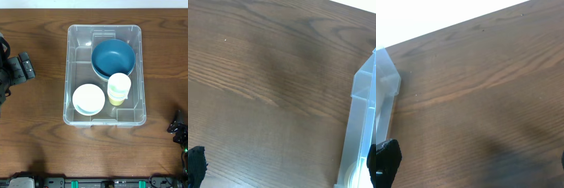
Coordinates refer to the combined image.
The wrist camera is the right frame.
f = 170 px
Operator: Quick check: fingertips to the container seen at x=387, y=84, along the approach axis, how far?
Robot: Roughly 26.5 centimeters.
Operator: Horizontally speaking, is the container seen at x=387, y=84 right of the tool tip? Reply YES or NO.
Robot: NO.
